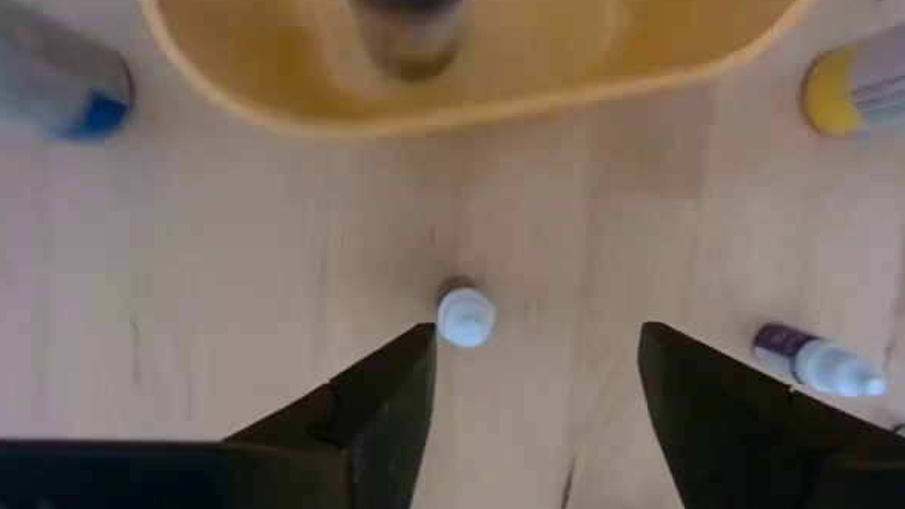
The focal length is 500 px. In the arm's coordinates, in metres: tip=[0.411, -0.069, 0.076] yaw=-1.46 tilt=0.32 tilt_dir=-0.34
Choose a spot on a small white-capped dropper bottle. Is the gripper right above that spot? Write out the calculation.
Small white-capped dropper bottle: at (463, 316)
Where the gripper would land: (494, 315)
Offset right in the image ≈ -0.010 m
Offset up in the image ≈ 0.000 m
Image right, in the arm's axes = (cos(yaw), sin(yaw)) = (cos(-1.46), sin(-1.46)) = (0.111, -0.994)
Image up, in the arm's axes = (-sin(yaw), cos(yaw)) = (0.994, 0.111)
Move = offset right × image right + offset up × image up = -0.010 × (0.111, -0.994) + 0.000 × (0.994, 0.111) = (-0.001, 0.010) m
Goal = tip + move = (0.411, -0.069) + (-0.001, 0.010) = (0.410, -0.059) m
Length of the move = √((-0.001)² + 0.010²) = 0.010 m
Lined up (within 0.02 m)? 0.010 < 0.02, so yes
